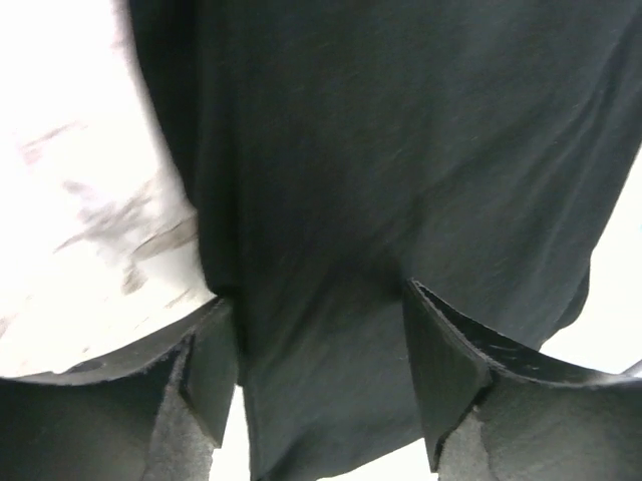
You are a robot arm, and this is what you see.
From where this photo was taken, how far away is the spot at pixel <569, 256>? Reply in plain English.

Somewhere near 22.1 cm.

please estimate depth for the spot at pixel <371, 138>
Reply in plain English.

Estimated at 13.7 cm.

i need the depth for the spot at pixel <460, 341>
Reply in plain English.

Around 9.6 cm.

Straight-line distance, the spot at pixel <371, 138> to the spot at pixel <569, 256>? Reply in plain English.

I'd say 15.4 cm.

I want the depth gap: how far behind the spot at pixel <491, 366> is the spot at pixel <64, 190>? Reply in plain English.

Looks like 3.0 cm.

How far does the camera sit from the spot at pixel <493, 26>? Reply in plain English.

Approximately 14.2 cm.

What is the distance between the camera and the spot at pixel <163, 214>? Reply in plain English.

Somewhere near 12.5 cm.

